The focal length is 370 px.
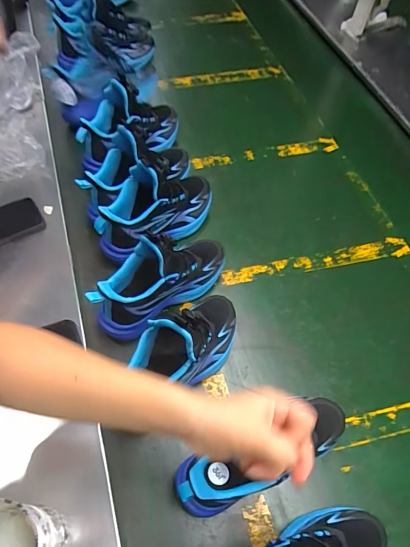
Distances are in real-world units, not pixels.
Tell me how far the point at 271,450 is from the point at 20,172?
2.291 feet

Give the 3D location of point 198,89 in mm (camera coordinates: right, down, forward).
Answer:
(-26, -433, 1006)

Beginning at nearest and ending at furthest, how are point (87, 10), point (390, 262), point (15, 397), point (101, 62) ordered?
point (15, 397) < point (390, 262) < point (101, 62) < point (87, 10)

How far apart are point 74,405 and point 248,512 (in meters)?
0.30

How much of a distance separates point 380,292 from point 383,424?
235mm

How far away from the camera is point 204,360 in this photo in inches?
19.36

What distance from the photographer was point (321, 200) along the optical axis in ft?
2.62

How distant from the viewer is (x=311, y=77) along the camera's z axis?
50.09 inches

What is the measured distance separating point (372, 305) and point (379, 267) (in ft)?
0.31

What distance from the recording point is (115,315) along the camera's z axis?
20.85 inches

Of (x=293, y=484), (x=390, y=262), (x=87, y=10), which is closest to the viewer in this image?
(x=293, y=484)

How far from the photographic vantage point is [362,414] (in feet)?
1.74

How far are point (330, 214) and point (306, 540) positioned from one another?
0.59 metres

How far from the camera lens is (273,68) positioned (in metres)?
1.07

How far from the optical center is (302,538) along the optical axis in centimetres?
35.0

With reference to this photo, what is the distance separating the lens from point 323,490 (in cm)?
46.0

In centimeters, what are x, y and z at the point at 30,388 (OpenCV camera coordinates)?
(-14.4, 9.6, 27.6)

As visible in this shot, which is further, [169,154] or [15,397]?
[169,154]

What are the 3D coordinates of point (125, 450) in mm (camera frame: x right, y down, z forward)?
(-107, 241, 448)

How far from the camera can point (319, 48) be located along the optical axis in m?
1.22

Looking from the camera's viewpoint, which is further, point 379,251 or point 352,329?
point 379,251

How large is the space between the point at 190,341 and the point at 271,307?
0.797 feet

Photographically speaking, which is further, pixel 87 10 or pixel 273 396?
pixel 87 10
